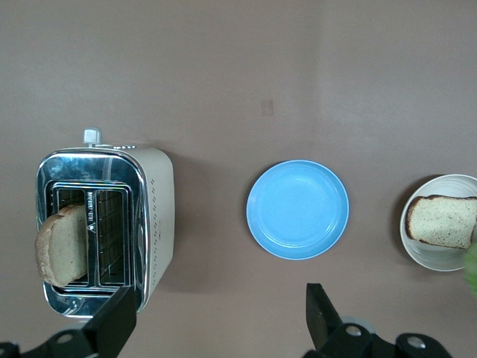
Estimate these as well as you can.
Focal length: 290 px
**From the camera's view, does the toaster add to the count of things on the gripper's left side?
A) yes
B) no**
A) yes

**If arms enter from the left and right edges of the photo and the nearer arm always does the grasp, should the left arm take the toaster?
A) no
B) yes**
B) yes

